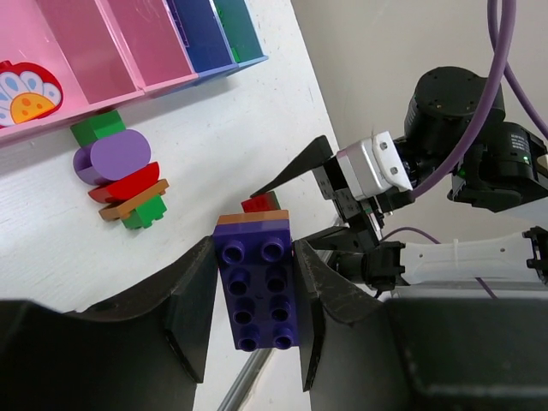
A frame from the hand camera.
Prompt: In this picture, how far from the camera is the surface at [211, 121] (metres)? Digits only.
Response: 0.455

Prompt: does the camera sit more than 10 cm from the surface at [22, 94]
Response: yes

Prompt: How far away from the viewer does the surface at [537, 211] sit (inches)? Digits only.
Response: 13.7

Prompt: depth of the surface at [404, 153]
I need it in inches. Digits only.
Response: 12.6

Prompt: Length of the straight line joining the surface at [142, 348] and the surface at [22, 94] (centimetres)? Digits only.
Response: 26.3

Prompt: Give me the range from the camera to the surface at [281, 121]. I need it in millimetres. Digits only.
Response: 604

